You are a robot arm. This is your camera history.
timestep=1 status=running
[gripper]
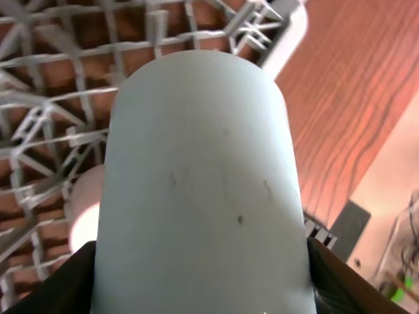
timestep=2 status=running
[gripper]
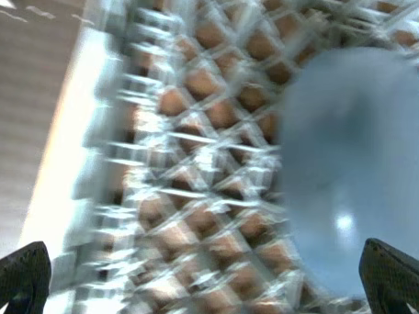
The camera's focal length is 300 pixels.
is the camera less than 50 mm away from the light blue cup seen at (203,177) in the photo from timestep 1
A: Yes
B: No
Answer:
B
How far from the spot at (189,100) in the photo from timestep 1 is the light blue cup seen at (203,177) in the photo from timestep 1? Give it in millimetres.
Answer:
24 mm
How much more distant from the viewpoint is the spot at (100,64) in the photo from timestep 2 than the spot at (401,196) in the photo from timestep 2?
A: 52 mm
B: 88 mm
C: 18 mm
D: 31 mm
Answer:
D
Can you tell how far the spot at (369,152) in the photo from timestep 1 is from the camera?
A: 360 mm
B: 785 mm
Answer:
A
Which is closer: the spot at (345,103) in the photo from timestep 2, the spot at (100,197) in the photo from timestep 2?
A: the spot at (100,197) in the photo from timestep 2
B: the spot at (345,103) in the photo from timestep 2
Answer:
B
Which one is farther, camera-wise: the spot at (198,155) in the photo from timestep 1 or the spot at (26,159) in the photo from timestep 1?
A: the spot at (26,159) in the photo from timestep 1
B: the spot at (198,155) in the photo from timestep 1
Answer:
A
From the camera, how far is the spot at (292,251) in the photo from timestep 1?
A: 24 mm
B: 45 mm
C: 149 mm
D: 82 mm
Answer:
D
